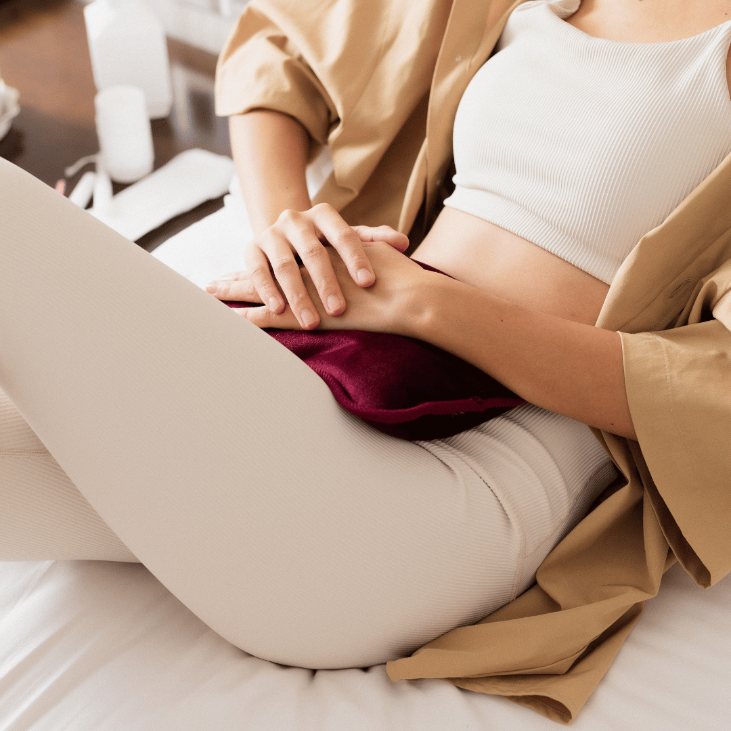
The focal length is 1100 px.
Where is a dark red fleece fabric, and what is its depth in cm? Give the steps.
Position in the image: (399, 380)
Edge pixels: (227, 303), (501, 413)
Size in pixels = √((501 − 227)² + (413 − 303)²) = 295 px
Real size ≈ 25.0 cm
Distance = focal length × real size / size in pixels = 1100 × 25.0 / 295 = 93.2 cm
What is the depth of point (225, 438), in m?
0.822
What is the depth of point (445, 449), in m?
0.939
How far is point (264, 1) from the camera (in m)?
1.291
